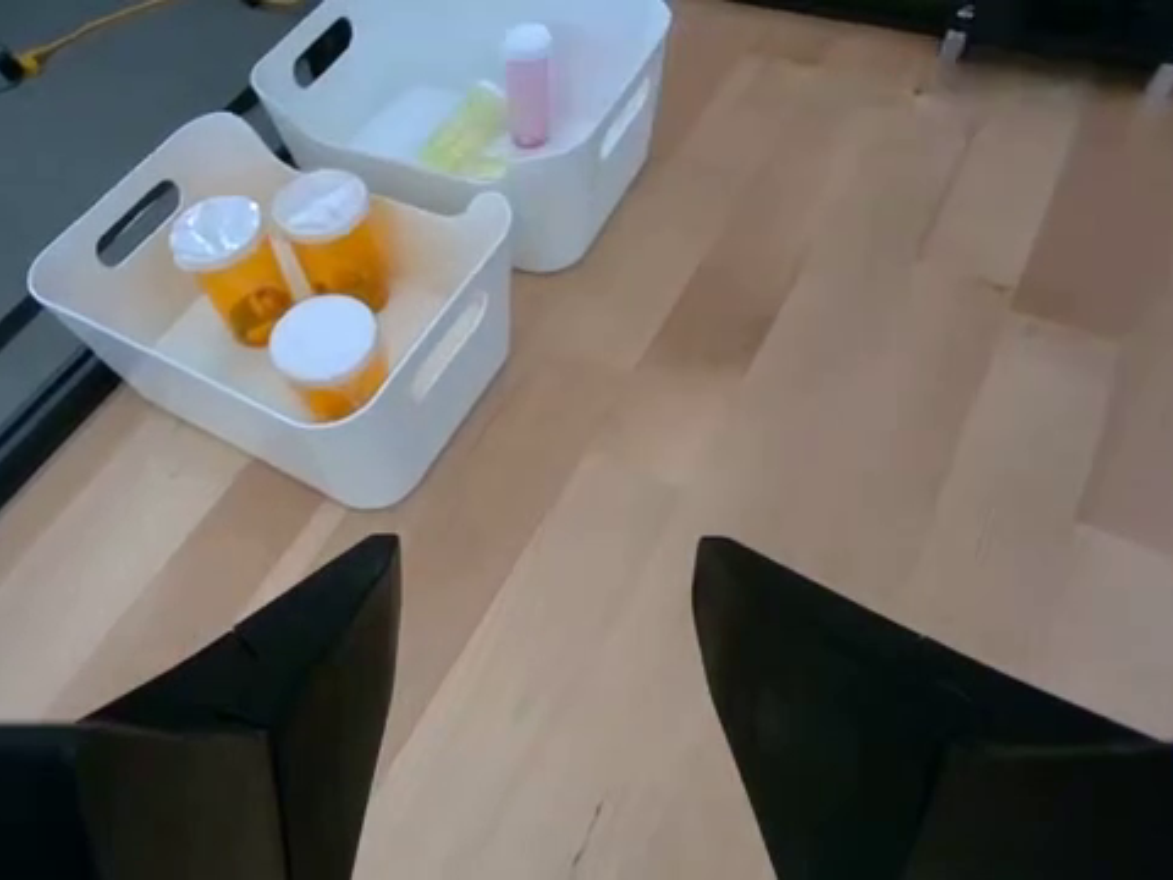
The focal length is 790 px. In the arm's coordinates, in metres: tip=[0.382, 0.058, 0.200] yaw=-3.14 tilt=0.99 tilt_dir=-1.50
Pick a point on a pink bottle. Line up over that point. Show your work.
Pink bottle: pixel (529, 84)
Where the gripper would land: (564, 853)
Gap right in the image ≈ 0.006 m (as if seen from straight overhead; perspective puts the point's pixel left of the landing spot)
Gap up in the image ≈ 0.378 m
Image right, in the arm's axes = (cos(yaw), sin(yaw)) = (cos(-3.14), sin(-3.14)) = (-1.000, -0.002)
Image up, in the arm's axes = (-sin(yaw), cos(yaw)) = (0.002, -1.000)
Move = gap right * image right + gap up * image up = 0.006 * (-1.000, -0.002) + 0.378 * (0.002, -1.000) = (-0.005, -0.378) m
Target = tip + move = (0.382, 0.058) + (-0.005, -0.378) = (0.377, -0.320) m
Distance to move = sqrt((-0.005)^2 + (-0.378)^2) = 0.378 m
Lined up before moving (within 0.02 m)? 0.378 >= 0.02, so no
